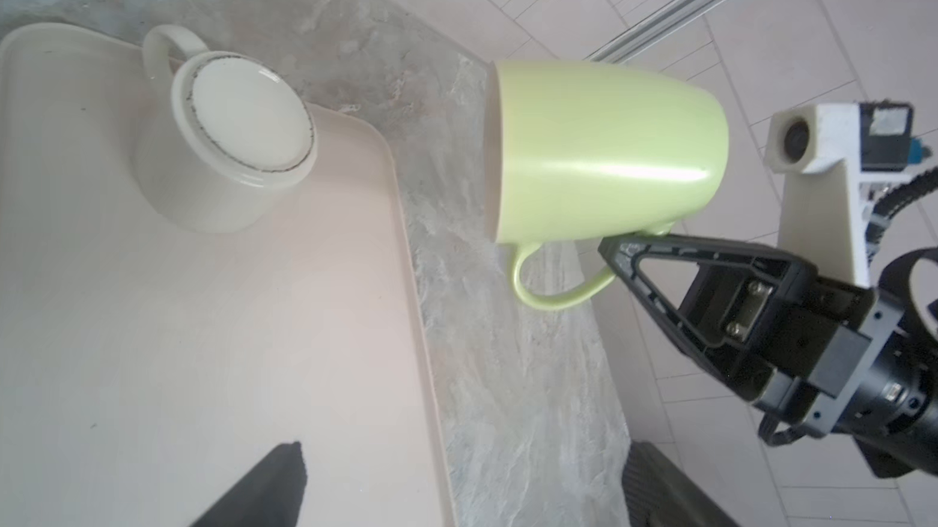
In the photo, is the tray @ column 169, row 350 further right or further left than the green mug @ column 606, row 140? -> left
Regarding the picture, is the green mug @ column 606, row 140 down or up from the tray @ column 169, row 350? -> up
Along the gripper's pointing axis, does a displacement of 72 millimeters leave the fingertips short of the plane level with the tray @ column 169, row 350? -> yes
